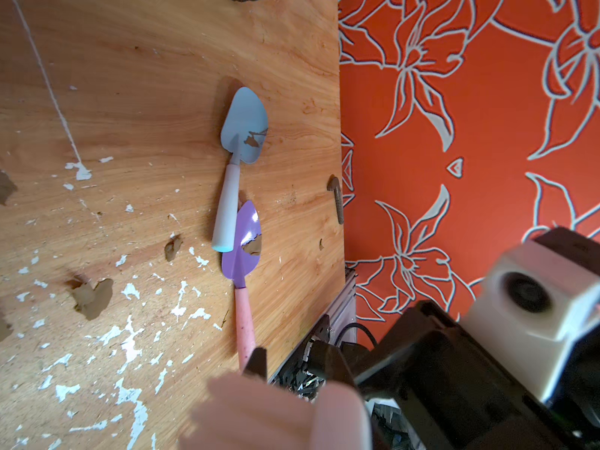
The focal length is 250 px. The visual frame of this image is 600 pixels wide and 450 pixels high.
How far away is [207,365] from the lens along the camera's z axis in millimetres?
320

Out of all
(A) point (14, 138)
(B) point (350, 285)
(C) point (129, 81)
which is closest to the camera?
(A) point (14, 138)

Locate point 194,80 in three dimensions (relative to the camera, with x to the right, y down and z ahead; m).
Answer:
(-0.118, -0.151, 0.272)

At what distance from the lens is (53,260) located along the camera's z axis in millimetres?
184

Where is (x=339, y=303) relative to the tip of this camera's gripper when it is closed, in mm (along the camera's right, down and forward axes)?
(111, 151, 606)

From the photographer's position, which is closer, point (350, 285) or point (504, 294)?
point (504, 294)

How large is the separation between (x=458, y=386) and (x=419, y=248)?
0.562 m

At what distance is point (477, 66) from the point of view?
1.742 ft

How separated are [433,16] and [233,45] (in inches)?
19.28

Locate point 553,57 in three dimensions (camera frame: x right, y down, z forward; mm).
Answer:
(469, -290, 472)

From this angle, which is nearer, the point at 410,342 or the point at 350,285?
the point at 410,342

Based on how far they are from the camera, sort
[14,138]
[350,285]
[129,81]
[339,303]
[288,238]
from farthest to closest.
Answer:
[350,285] → [339,303] → [288,238] → [129,81] → [14,138]

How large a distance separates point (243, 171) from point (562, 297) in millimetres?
322

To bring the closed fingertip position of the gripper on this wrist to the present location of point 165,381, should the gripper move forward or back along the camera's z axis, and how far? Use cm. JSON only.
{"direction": "back", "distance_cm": 1.9}

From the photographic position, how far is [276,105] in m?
0.402

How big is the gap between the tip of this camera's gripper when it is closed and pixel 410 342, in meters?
0.120

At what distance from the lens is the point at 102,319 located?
21.5 centimetres

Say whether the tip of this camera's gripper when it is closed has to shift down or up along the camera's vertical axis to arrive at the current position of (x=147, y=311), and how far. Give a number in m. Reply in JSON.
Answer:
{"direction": "down", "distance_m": 0.033}

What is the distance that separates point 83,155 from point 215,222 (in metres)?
0.136

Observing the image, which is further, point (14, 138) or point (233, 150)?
point (233, 150)

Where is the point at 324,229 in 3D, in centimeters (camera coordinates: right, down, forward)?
(5.8, 0.8, 58.9)

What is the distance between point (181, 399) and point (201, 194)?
0.724 feet

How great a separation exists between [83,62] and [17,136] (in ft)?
0.237

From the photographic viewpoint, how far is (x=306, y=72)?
0.472m

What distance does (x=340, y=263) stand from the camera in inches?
27.19

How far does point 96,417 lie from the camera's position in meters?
0.218

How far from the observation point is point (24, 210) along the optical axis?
0.168 m
